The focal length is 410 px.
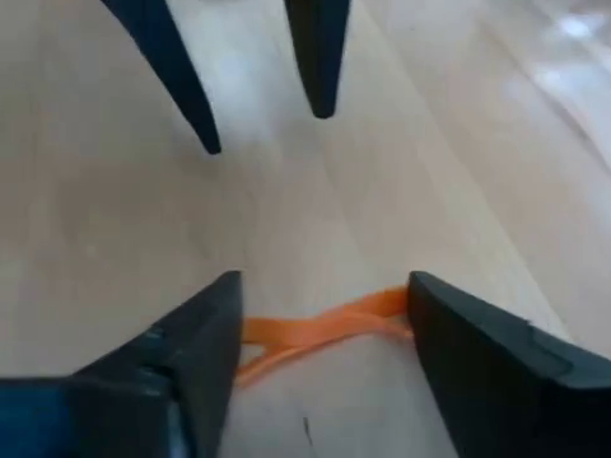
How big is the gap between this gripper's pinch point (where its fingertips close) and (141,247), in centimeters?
5.1

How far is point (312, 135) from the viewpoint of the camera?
0.470 ft

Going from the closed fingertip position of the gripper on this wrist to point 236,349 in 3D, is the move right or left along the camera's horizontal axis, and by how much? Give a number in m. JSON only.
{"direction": "left", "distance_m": 0.021}

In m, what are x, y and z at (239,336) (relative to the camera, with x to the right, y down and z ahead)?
(-0.016, 0.026, 0.098)

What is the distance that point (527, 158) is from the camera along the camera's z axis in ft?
0.475

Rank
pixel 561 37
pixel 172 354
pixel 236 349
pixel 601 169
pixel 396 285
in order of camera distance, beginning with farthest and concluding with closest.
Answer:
pixel 561 37 → pixel 601 169 → pixel 396 285 → pixel 236 349 → pixel 172 354

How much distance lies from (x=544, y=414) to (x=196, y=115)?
0.349 feet

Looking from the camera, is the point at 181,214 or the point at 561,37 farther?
the point at 561,37

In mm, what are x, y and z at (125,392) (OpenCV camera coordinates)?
(-20, 19, 46)

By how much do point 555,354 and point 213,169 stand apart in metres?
0.103

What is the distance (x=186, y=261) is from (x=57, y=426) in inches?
3.09

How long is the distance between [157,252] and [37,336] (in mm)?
35

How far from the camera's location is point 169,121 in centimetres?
14.2

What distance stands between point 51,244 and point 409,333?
0.323 feet

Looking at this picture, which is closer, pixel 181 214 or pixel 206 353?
pixel 206 353

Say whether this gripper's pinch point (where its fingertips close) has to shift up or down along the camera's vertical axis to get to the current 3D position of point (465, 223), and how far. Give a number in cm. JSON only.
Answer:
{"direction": "up", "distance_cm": 2.0}

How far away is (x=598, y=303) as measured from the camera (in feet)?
0.390

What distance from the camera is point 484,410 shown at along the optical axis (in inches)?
2.92

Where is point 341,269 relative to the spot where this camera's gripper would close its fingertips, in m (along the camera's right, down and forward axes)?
(0.006, -0.007, 0.009)

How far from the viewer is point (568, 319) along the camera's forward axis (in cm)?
11.6

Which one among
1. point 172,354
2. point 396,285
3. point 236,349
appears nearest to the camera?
point 172,354

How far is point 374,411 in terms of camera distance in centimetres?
10.1

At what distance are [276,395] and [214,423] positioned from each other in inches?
0.90

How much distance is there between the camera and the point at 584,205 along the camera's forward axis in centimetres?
13.6

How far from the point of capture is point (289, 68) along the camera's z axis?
6.31 inches

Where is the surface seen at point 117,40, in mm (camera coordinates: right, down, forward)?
(-76, -76, 163)
